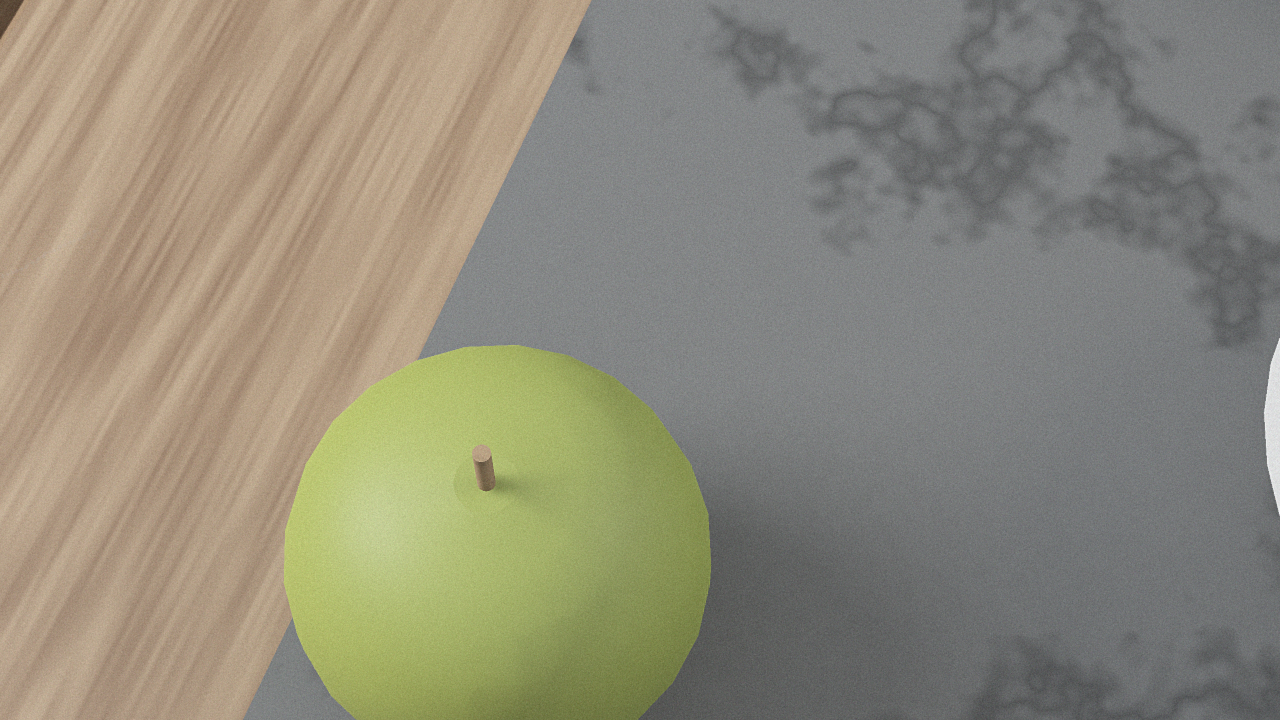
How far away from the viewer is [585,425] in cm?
32.0

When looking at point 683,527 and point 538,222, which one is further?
point 538,222

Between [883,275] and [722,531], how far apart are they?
5.4 centimetres

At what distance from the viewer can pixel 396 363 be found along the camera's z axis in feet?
1.261

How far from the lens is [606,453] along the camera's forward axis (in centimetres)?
31.9

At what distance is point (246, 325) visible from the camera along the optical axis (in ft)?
1.271

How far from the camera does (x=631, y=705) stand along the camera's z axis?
0.324 m

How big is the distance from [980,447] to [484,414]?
97 mm

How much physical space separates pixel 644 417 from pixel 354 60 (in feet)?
0.368

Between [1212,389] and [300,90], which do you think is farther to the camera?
[300,90]

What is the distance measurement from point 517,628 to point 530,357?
42 millimetres

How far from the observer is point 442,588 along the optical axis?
310 millimetres

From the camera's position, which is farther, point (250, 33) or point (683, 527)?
point (250, 33)

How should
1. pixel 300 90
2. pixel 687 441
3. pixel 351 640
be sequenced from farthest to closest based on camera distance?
1. pixel 300 90
2. pixel 687 441
3. pixel 351 640

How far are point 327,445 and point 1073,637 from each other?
121 mm

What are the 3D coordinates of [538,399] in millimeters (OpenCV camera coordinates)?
(-14, 5, 321)

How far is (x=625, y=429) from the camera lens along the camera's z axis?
1.063 feet

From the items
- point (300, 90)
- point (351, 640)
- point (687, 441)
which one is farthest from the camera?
point (300, 90)

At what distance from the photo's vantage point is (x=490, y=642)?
12.19 inches

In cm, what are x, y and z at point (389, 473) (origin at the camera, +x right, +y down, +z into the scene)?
(-3.4, 1.5, 31.6)

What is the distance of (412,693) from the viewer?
0.315 meters

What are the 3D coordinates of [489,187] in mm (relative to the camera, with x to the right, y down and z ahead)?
(-26, -30, 398)

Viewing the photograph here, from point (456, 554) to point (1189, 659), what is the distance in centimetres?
12.3
